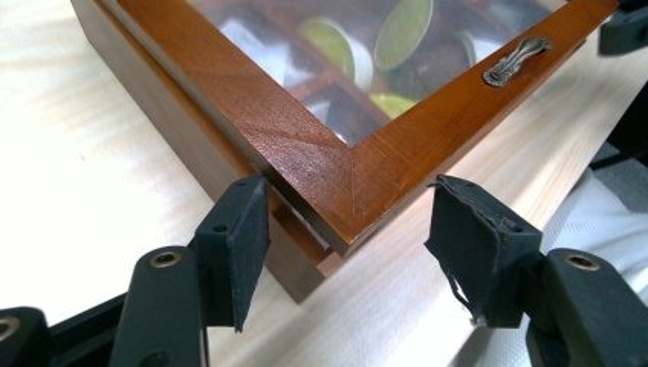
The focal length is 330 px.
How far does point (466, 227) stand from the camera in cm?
8.1

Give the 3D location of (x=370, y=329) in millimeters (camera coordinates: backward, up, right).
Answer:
(-150, -66, 21)

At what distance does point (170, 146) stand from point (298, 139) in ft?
0.34

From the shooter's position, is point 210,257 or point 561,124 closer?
point 210,257

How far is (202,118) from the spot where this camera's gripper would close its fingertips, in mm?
61

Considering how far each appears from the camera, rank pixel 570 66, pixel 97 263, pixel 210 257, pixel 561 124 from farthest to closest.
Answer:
pixel 570 66
pixel 561 124
pixel 97 263
pixel 210 257

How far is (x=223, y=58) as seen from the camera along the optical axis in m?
0.10

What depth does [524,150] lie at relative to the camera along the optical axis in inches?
9.18

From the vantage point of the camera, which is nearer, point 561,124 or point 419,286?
point 419,286

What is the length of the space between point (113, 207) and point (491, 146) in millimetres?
227

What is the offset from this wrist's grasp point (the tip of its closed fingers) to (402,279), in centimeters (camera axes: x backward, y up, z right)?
(-5.2, -4.0, 3.0)

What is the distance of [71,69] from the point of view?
179 millimetres

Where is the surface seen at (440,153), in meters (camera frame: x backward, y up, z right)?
(-0.099, 0.009, 0.035)

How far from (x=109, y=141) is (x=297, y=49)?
0.338ft

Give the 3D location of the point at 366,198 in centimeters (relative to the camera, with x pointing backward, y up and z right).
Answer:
(-8.7, -0.4, 1.1)

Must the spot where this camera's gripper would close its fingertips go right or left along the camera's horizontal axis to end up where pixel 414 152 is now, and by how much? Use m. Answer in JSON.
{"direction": "right", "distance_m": 0.017}

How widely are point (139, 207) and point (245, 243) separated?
99 millimetres

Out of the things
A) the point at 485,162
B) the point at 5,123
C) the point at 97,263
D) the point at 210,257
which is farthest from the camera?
the point at 485,162

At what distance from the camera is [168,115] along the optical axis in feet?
0.47

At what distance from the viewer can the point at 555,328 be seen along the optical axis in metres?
0.06

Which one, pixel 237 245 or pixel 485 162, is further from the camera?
pixel 485 162

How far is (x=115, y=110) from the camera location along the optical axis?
0.567ft

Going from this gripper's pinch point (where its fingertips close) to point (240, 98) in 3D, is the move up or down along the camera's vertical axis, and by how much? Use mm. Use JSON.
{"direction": "up", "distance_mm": 32}

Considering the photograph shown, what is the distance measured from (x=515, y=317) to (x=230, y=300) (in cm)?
6.4

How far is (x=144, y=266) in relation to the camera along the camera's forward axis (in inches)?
2.53

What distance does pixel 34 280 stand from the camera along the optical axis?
0.421ft

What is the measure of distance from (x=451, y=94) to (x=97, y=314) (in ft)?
0.40
